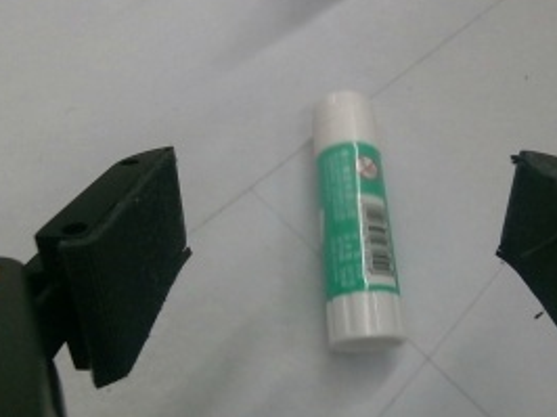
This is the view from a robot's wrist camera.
Jaw opening for the glue stick? I need it in millimeters. No need to be exact. Number only.

23

